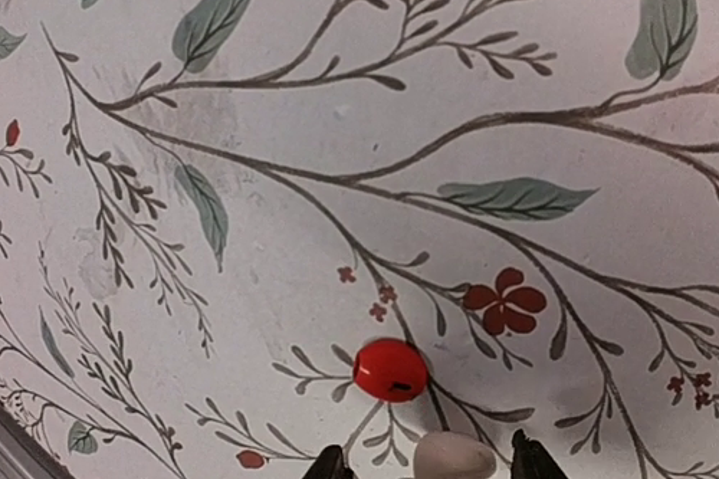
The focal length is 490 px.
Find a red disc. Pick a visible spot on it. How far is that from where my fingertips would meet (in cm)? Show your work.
Where the fingertips would meet: pixel (430, 464), depth ≈ 9.3 cm
Red disc: pixel (388, 368), depth ≈ 10.2 cm
Ahead = object depth - fingertip depth = 10.2 - 9.3 = 0.9 cm
Right of the fingertips ≈ -0.9 cm
Down from the fingertips ≈ -1.9 cm
Total distance = √(ahead² + right² + down²) = √(0.9² + (-0.9)² + (-1.9)²) = 2.3 cm
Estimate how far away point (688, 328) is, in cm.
8.9
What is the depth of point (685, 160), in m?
0.082
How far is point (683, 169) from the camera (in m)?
0.083
